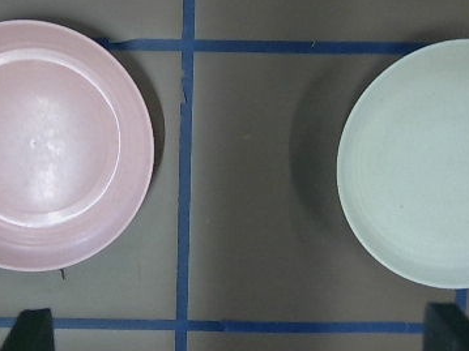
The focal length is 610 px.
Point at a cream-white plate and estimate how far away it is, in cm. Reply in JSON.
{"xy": [464, 145], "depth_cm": 50.1}
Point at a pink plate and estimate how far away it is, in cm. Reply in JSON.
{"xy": [29, 129], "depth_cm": 50.7}
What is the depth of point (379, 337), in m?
0.53
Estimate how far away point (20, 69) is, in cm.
49.9
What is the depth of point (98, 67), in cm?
49.2
